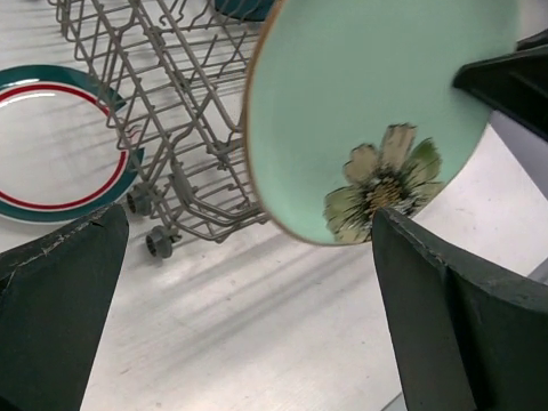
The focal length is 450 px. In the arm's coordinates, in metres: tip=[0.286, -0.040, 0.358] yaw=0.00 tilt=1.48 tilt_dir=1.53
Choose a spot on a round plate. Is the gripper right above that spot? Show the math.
Round plate: at (29, 146)
Spot straight below the gripper: (111, 371)
Offset right in the image ≈ -0.129 m
Offset up in the image ≈ 0.214 m
Image right, in the arm's axes = (cos(yaw), sin(yaw)) = (cos(0.00), sin(0.00)) = (1.000, 0.000)
Image up, in the arm's axes = (-sin(yaw), cos(yaw)) = (0.000, 1.000)
Move = offset right * image right + offset up * image up = -0.129 * (1.000, 0.000) + 0.214 * (0.000, 1.000) = (-0.129, 0.214) m
Target = tip + move = (0.286, -0.040) + (-0.129, 0.214) = (0.157, 0.174) m
Distance to move = sqrt((-0.129)^2 + 0.214^2) = 0.250 m
Lined up (within 0.02 m)? 0.250 >= 0.02, so no
